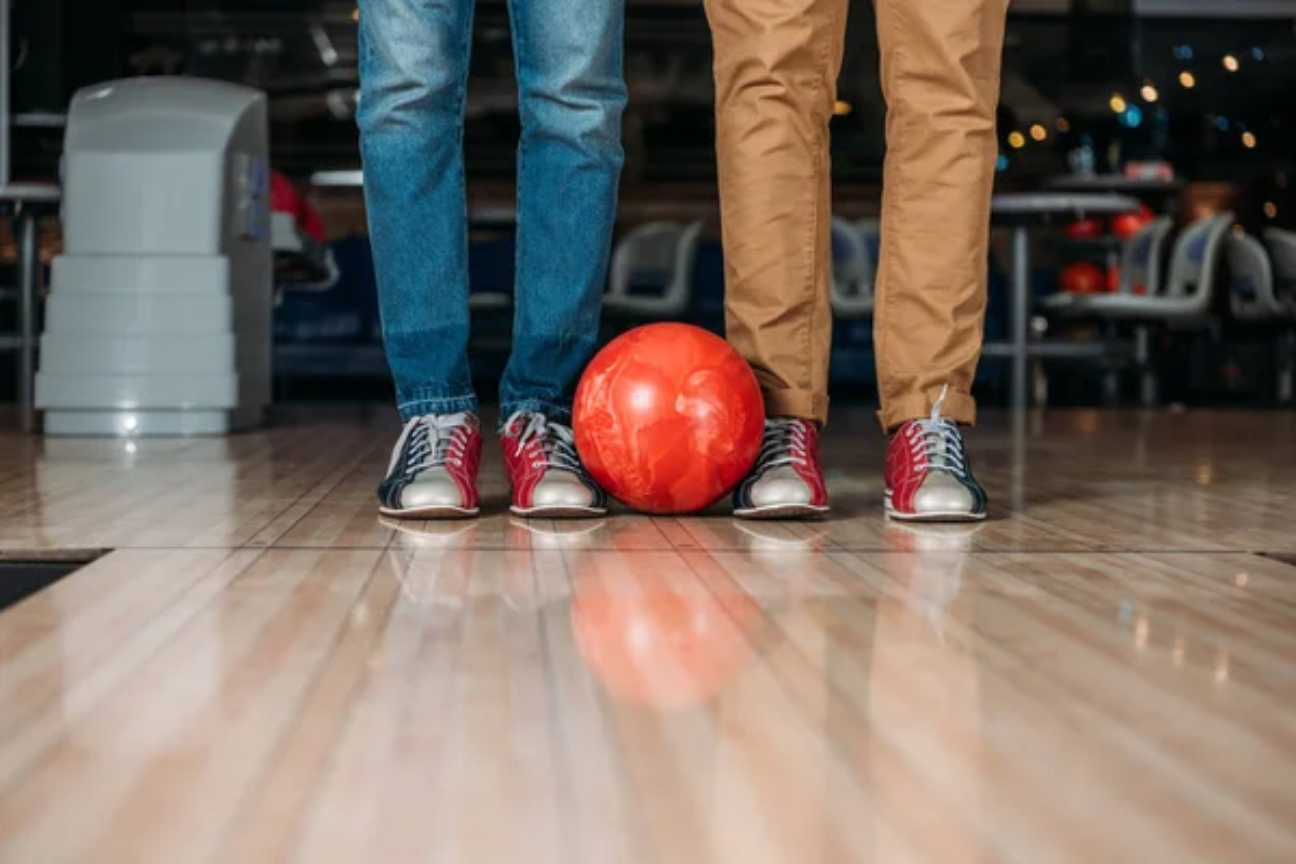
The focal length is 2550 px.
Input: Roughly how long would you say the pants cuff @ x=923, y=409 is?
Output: Maybe 0.4 ft.
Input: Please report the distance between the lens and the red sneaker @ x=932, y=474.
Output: Depth: 9.7 ft.
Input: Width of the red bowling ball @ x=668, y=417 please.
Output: Somewhere near 0.7 ft.
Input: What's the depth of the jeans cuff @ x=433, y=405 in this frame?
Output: Its depth is about 9.9 ft.
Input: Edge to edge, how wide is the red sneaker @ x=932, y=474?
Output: The red sneaker @ x=932, y=474: about 0.3 ft.
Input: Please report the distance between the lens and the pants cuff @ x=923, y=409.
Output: The depth is 9.9 ft.
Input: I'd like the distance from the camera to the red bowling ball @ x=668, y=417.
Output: It's about 9.6 ft away.
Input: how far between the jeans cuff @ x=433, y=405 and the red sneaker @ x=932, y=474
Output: Roughly 1.9 ft in a straight line.
